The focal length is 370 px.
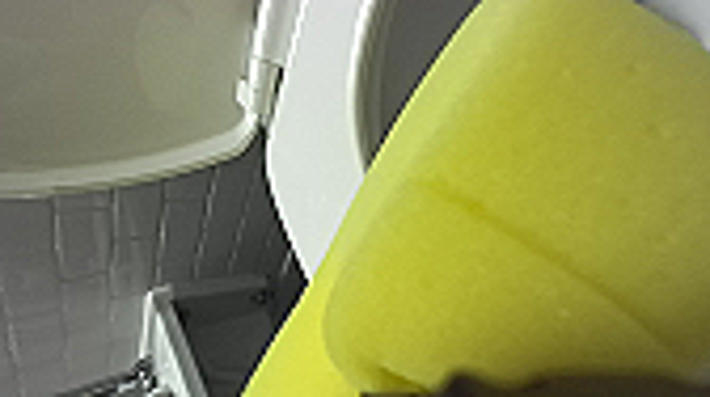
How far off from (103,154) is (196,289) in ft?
2.04

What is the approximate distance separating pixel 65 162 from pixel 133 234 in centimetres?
45.0

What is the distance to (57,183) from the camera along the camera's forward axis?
0.26 metres

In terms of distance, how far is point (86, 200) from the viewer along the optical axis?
58.0 centimetres

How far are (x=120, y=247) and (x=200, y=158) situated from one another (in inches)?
19.66

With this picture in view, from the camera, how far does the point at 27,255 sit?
1.908ft

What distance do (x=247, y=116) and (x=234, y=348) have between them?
29.99 inches

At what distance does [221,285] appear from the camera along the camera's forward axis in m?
0.86

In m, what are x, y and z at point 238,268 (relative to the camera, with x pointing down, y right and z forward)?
(0.159, -0.254, 0.885)

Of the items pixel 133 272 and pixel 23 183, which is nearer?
pixel 23 183

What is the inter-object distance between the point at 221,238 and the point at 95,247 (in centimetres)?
22.9

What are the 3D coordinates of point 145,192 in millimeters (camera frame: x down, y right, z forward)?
(-17, -338, 625)

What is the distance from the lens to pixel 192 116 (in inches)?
11.17

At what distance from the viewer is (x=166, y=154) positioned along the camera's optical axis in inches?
11.06

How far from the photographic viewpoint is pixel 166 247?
2.377 ft

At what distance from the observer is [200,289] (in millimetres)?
829

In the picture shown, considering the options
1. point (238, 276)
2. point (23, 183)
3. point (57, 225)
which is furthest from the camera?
point (238, 276)

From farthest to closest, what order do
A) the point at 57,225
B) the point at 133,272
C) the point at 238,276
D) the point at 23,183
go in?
the point at 238,276
the point at 133,272
the point at 57,225
the point at 23,183

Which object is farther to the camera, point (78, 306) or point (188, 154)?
point (78, 306)

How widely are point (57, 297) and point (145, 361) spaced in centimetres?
24.6

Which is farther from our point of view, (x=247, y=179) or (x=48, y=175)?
(x=247, y=179)

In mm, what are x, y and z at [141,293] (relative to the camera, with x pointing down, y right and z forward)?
(192, -425, 769)

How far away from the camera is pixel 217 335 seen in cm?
89.8
